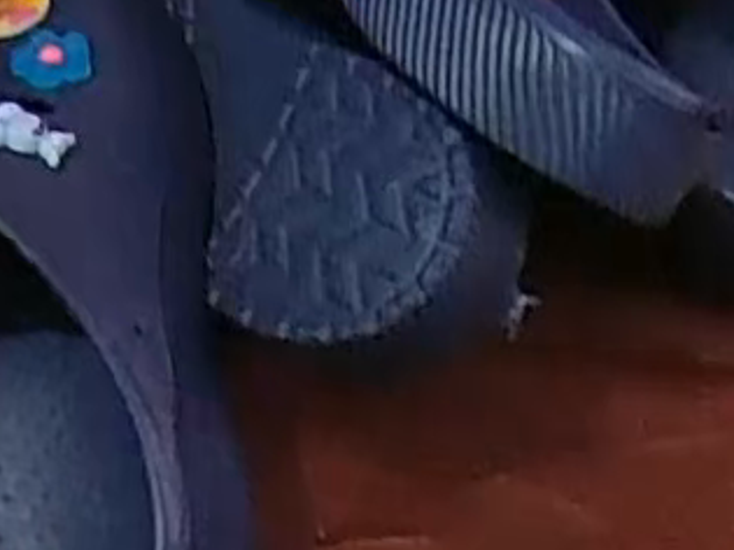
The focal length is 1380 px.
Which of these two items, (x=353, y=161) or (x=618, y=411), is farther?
(x=618, y=411)

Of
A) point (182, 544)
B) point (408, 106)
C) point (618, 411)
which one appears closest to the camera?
point (182, 544)

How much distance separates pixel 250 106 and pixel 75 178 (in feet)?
0.231

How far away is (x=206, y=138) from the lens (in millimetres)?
462

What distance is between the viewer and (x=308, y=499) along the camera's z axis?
1.498ft

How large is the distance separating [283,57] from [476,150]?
95 millimetres

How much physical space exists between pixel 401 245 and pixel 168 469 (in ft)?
0.299

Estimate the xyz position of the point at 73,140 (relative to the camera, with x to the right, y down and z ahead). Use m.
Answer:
(-0.089, -0.041, 0.421)

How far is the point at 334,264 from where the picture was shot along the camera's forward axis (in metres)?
0.411

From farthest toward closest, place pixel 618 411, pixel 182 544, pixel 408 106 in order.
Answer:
pixel 618 411 > pixel 408 106 > pixel 182 544

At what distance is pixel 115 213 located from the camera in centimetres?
42.1

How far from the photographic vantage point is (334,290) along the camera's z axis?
40.8cm

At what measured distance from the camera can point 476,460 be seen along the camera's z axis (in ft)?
1.516

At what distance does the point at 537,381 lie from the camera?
478 millimetres

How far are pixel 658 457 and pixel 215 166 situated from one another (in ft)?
0.577

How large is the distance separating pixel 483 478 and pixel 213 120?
0.151 m

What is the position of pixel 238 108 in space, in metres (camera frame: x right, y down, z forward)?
(-0.043, -0.055, 0.463)

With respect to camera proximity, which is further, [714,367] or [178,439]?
[714,367]

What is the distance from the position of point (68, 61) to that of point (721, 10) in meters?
0.266

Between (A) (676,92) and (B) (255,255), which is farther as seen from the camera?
(B) (255,255)

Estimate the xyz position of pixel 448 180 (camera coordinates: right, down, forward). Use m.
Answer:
(0.023, -0.027, 0.393)

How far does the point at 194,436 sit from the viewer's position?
1.280 feet

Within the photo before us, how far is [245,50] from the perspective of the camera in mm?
472
